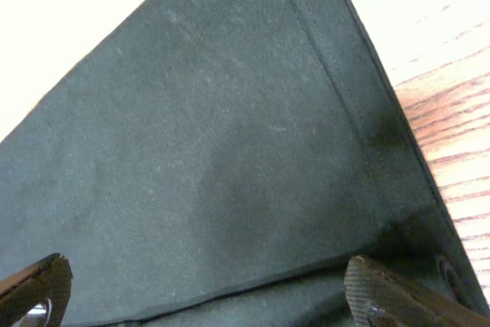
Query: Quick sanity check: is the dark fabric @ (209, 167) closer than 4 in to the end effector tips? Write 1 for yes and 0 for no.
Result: 1
